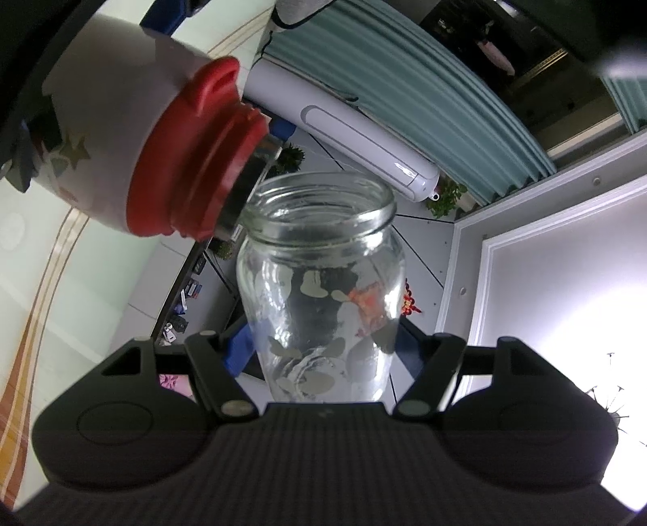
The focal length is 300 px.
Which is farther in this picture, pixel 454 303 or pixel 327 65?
pixel 454 303

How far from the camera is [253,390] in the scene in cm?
166.9

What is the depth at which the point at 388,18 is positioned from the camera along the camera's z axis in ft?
4.831

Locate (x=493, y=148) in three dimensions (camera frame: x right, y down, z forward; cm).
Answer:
(131.6, -78.8, 201.1)

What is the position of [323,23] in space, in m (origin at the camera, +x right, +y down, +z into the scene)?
(-0.009, -1.542, 1.643)

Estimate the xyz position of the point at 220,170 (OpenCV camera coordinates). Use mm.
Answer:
(-35, -26, 96)

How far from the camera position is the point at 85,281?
0.241m

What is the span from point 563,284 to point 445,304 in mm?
1092

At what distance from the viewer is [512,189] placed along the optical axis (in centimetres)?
220.5

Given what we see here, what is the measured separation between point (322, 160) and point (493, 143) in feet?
4.524

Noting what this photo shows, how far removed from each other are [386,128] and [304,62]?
0.823 metres

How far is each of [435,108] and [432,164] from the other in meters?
0.485

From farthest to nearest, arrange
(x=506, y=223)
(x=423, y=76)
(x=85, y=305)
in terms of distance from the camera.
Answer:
(x=506, y=223)
(x=423, y=76)
(x=85, y=305)

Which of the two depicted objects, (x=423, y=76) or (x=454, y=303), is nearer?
(x=423, y=76)

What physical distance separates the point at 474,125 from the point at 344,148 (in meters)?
1.027

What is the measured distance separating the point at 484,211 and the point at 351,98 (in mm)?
1464

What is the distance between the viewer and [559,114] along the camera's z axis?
1914 millimetres

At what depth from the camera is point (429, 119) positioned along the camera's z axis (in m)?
2.086

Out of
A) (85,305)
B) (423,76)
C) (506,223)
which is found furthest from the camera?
(506,223)

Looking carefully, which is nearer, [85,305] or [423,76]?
[85,305]

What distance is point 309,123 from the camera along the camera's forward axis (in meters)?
2.077

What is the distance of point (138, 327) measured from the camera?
49.01 inches

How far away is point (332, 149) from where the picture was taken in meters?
2.386
